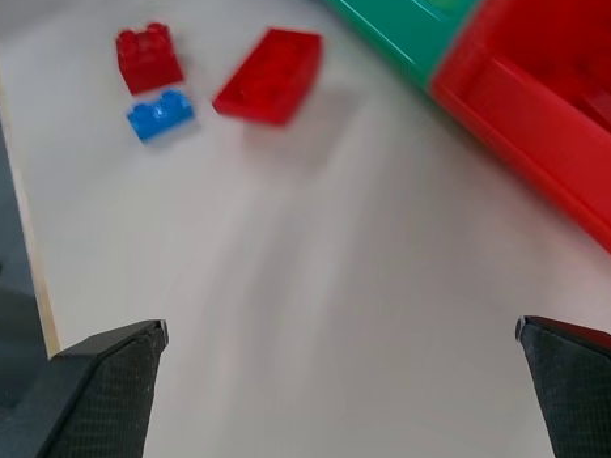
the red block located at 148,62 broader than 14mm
Yes.
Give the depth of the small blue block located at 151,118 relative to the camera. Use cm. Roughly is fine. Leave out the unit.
27
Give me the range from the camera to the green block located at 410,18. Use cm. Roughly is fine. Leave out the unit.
23
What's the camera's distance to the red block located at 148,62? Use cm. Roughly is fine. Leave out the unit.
28
